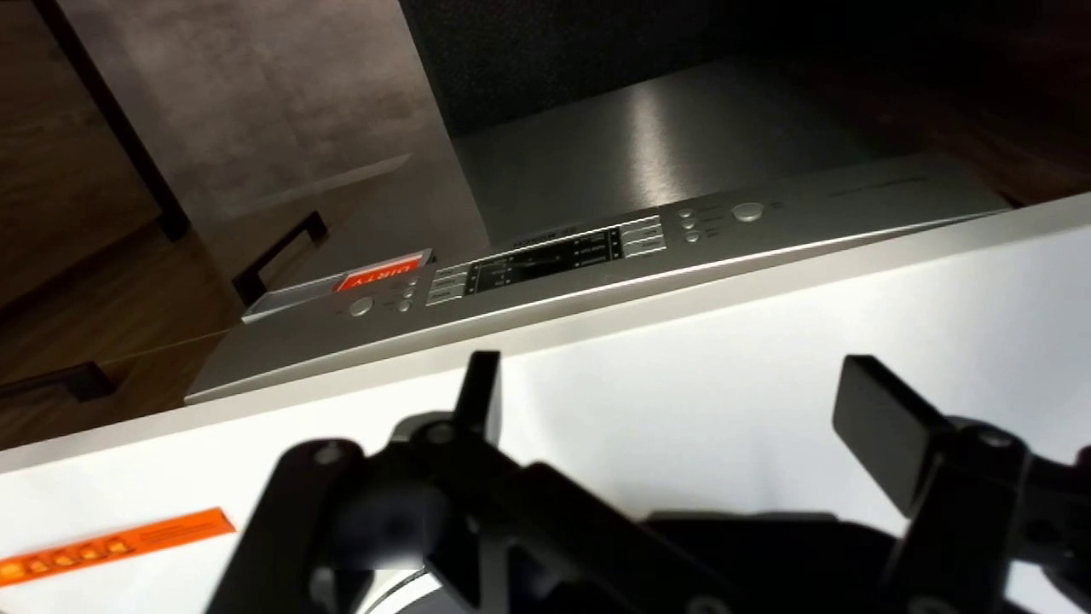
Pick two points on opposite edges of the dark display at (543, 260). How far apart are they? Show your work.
Real span: about 11.8 cm
Edges: (467, 279), (620, 242)
Span in the image = sqrt((620 - 467)^2 + (279 - 242)^2) = 157 px
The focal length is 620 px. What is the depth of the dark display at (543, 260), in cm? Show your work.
Depth = focal length * real span / span in the image = 620 * 11.8 / 157 = 46.6 cm
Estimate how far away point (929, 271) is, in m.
0.35
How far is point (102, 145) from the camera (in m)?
1.28
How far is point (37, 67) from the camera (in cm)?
118.0
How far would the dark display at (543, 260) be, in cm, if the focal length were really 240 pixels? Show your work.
Depth = focal length * real span / span in the image = 240 * 11.8 / 157 = 18.0 cm
